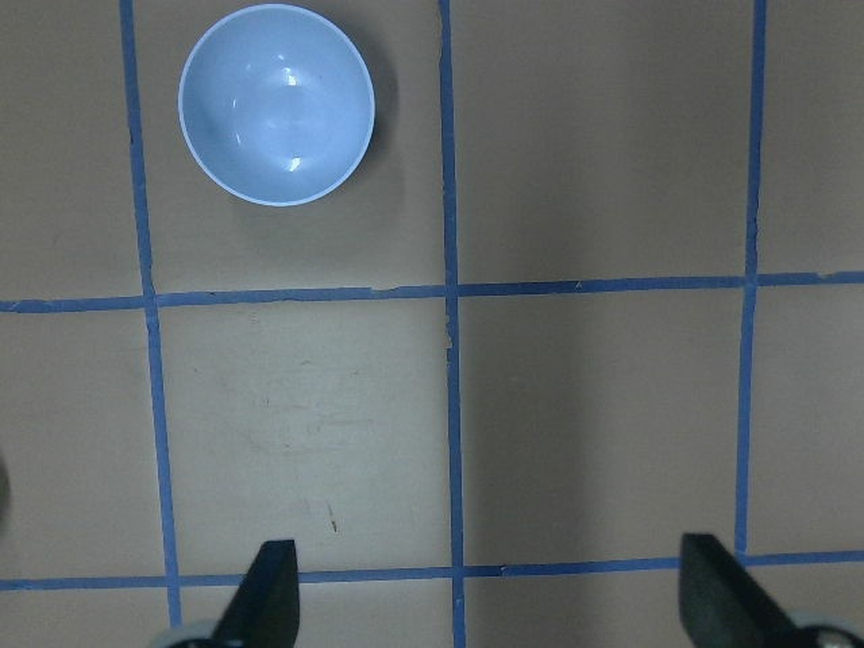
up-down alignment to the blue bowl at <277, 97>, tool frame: up by 7.6 inches
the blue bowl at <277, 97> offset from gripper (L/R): left by 5.3 inches
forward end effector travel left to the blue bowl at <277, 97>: 13.3 inches
